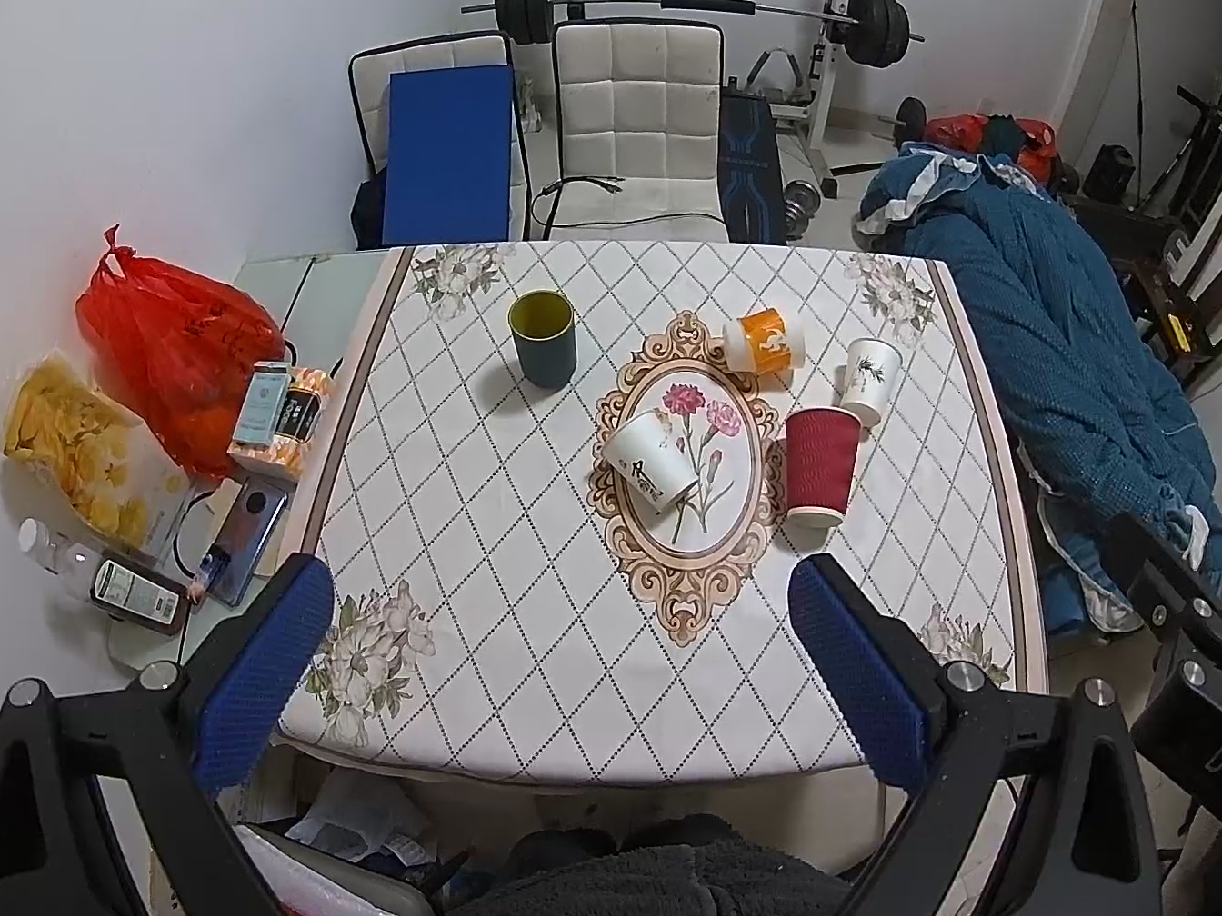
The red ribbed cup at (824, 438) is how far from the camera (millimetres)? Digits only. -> 533
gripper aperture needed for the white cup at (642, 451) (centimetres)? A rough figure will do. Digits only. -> 6
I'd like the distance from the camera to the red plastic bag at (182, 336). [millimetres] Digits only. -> 583
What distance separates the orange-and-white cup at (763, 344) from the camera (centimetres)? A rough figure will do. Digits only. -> 62
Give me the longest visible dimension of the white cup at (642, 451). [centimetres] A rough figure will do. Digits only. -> 9
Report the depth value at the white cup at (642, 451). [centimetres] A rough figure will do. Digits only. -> 56
